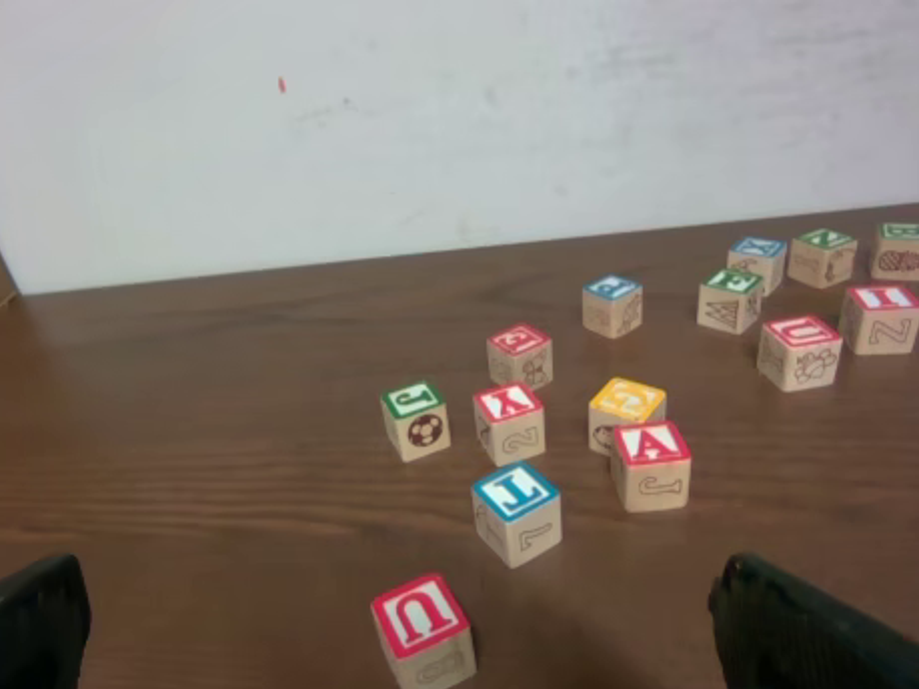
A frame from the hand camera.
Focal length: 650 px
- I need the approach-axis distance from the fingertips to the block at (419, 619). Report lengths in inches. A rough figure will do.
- Still 4 inches.
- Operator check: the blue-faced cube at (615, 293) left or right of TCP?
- Right, I think.
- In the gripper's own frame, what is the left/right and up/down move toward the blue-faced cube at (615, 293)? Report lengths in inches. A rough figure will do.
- The gripper should go 6 inches to the right and 3 inches down.
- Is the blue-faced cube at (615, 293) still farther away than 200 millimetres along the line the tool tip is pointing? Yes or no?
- yes
